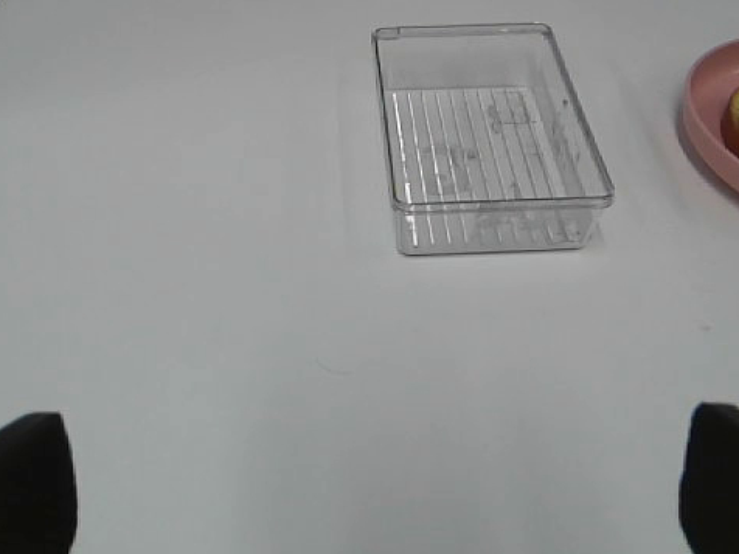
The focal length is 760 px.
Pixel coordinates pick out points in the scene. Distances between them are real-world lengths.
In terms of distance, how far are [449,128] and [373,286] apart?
0.163 metres

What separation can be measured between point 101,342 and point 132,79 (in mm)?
250

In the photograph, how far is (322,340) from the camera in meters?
0.437

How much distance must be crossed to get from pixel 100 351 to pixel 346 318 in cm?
13.9

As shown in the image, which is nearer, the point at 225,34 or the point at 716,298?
the point at 716,298

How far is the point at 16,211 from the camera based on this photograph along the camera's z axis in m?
0.499

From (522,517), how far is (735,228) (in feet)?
0.841

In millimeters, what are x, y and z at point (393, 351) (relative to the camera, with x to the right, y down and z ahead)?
(14, 42, 433)

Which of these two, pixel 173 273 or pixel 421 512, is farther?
pixel 173 273

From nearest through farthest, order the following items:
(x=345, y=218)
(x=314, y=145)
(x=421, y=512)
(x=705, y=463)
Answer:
1. (x=705, y=463)
2. (x=421, y=512)
3. (x=345, y=218)
4. (x=314, y=145)

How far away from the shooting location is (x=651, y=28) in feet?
2.139

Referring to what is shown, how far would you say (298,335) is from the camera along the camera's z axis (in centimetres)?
43.9

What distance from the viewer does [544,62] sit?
560 millimetres

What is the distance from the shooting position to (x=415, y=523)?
1.207ft

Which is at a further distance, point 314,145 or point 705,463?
point 314,145

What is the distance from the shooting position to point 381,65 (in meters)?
0.552

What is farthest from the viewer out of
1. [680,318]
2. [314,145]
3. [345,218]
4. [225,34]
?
[225,34]

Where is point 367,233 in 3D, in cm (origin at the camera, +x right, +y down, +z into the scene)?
(-0.1, -2.8, 49.3)

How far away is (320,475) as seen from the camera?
0.384 m

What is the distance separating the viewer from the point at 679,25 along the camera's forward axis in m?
0.656

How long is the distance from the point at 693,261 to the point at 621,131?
0.130m

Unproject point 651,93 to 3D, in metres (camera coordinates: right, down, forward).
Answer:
(0.219, -0.143, 0.594)

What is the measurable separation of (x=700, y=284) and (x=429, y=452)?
0.677 ft
